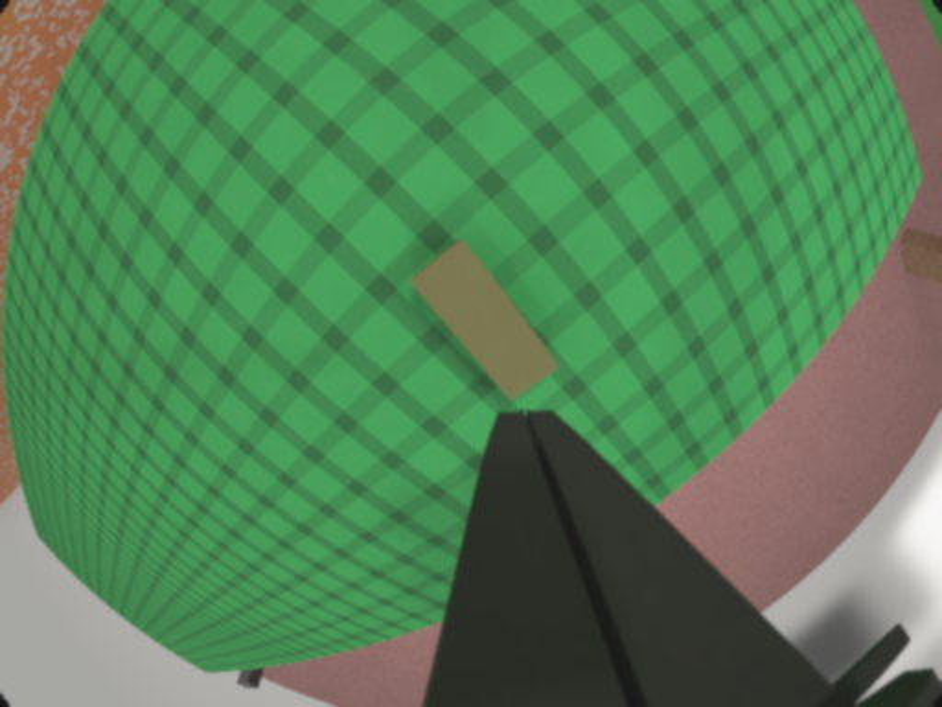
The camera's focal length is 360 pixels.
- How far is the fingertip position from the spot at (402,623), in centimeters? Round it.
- approx 30 centimeters
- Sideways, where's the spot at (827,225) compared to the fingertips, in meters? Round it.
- Roughly 0.23 meters to the right.
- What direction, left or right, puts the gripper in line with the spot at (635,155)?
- Easy: right.
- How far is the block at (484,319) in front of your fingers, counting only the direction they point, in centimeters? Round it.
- About 5 centimeters, forward only.
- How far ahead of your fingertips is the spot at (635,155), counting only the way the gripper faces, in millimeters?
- That'd be 66 millimeters.
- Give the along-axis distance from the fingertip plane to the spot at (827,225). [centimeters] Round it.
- Approx. 7 centimeters.
